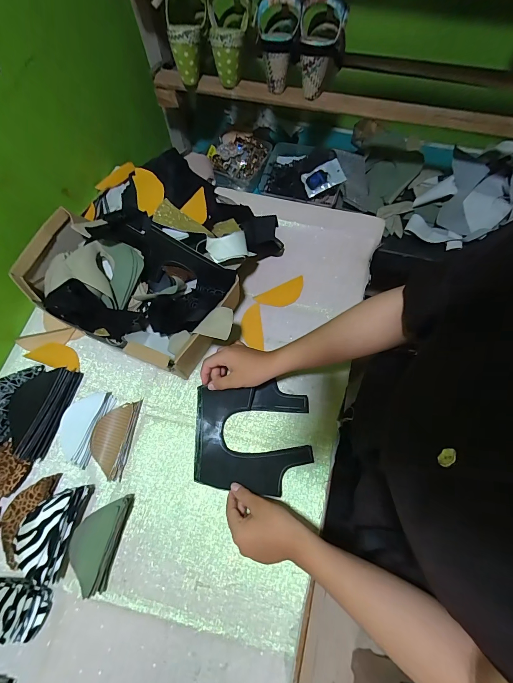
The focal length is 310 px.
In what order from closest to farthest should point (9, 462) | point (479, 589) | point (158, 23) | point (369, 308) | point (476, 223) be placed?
point (479, 589), point (369, 308), point (9, 462), point (158, 23), point (476, 223)

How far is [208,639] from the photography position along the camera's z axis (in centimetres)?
41.4

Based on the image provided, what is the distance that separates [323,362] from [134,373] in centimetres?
33.5

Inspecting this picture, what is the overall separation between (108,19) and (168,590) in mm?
1065

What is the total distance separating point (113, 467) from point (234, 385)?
0.747 feet

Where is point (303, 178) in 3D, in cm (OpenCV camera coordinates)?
(11.8, -41.3, 80.5)

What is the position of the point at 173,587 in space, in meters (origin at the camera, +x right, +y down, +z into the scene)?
(-0.118, 0.351, 0.436)

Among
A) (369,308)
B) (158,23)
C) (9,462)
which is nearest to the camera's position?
(369,308)

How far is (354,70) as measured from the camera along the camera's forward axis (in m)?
0.687

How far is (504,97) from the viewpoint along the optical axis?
0.673 m

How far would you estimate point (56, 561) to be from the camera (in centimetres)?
41.4

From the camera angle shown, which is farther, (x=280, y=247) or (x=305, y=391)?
(x=280, y=247)

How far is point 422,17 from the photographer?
64.6 centimetres

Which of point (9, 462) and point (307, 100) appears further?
point (307, 100)

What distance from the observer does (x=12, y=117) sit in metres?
0.484

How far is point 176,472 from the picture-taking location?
493mm

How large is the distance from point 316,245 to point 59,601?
2.380ft

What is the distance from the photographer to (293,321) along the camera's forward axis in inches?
23.35

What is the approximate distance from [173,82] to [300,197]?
0.360 m

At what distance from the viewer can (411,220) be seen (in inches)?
30.86

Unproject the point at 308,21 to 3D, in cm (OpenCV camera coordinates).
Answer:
(9.6, -59.2, 59.2)

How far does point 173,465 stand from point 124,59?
91.1cm

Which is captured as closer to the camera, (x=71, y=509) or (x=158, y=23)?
(x=71, y=509)
